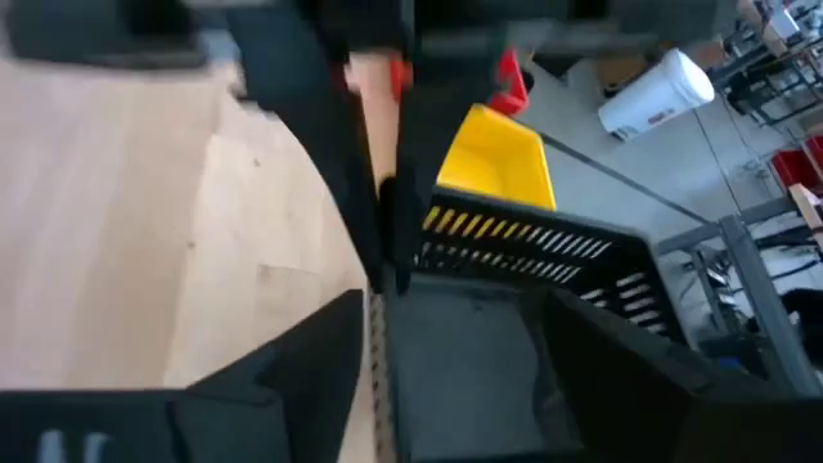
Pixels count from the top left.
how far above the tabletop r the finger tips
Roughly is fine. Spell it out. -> twenty centimetres
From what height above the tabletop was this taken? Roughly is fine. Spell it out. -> twenty-eight centimetres
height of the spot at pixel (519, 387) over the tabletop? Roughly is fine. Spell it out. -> thirteen centimetres
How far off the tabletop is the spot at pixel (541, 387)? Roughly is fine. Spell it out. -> thirteen centimetres
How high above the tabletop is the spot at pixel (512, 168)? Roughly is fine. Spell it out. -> four centimetres
